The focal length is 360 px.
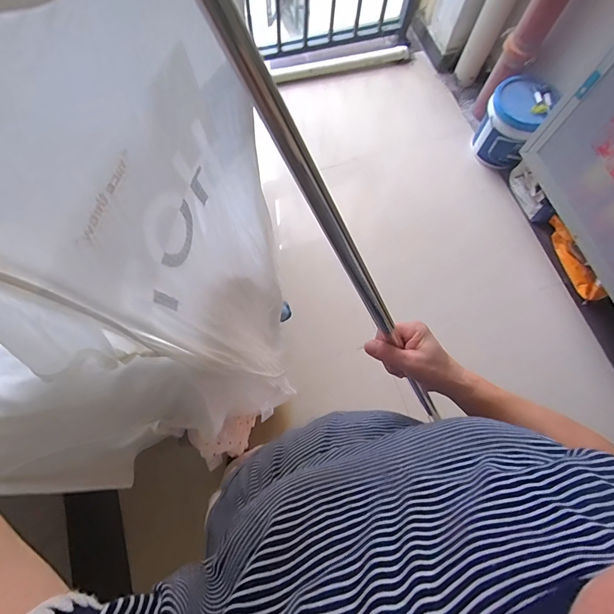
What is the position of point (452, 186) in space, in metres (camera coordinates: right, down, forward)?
(0.698, -0.578, 1.748)

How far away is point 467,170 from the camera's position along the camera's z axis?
164.8cm

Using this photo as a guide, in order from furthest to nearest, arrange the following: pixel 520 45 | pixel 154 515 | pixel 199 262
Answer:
pixel 520 45 > pixel 154 515 > pixel 199 262

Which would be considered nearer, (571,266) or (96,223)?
(96,223)

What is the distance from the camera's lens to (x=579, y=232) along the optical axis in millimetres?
1288

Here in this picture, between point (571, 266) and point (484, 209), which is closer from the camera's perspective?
point (571, 266)

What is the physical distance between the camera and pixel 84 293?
1.030 ft

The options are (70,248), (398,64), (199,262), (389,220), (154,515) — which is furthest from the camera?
(389,220)

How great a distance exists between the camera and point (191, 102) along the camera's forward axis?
39.0cm

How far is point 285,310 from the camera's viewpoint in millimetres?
975

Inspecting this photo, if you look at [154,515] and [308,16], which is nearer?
[154,515]

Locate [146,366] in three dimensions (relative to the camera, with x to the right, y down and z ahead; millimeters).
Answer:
(-199, 75, 454)

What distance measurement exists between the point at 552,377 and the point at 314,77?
1.754 meters

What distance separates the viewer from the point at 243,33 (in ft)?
0.677

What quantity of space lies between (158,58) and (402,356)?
1.215ft

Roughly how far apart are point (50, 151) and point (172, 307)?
0.692ft

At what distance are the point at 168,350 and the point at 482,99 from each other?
5.775 feet

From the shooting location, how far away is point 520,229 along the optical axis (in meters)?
1.522

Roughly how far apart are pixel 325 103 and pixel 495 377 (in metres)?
1.611

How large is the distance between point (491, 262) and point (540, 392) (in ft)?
2.095

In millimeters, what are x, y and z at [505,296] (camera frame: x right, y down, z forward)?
(924, -48, 1699)

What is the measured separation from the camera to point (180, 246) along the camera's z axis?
44.5 centimetres

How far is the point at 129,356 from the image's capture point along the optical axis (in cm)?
42.3
